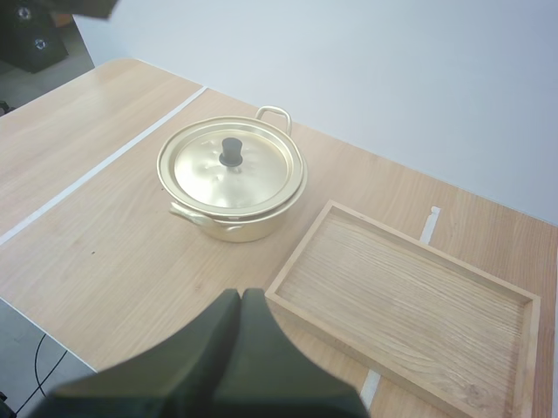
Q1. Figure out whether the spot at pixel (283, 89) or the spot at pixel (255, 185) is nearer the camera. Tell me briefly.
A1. Looks like the spot at pixel (255, 185).

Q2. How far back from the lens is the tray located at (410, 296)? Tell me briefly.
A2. Close to 0.376 metres.

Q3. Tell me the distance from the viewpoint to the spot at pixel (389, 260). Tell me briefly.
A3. Estimated at 0.403 metres.

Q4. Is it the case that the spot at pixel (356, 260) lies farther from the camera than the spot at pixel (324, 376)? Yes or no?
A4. yes

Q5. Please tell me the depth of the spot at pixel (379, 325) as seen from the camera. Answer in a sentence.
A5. I'd estimate 0.353 metres.

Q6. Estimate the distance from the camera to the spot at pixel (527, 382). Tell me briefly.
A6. Approximately 0.310 metres.

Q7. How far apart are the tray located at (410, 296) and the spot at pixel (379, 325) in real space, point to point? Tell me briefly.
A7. Around 0.052 metres.

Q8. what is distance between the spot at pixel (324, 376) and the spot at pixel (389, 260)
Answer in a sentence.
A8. It comes to 0.366 metres.

